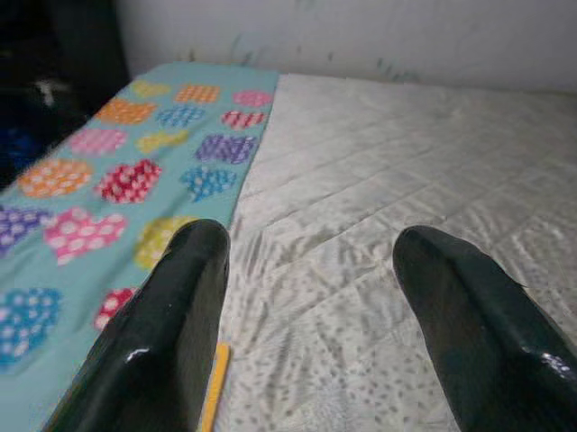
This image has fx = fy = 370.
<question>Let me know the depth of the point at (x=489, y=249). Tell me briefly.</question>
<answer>It's roughly 64.9 centimetres from the lens.</answer>
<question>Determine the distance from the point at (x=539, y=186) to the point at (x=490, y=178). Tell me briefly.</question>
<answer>Just about 10.6 centimetres.</answer>
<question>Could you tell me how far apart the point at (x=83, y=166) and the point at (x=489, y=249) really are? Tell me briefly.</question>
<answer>I'd say 82.4 centimetres.</answer>
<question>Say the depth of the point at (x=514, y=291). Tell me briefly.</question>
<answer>It's about 6.9 centimetres away.</answer>
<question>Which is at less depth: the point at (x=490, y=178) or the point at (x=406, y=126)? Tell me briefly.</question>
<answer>Pretty sure it's the point at (x=490, y=178).</answer>
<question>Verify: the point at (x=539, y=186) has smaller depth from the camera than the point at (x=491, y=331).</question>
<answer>no</answer>
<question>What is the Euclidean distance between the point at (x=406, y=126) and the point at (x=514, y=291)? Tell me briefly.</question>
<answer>The distance is about 107.2 centimetres.</answer>
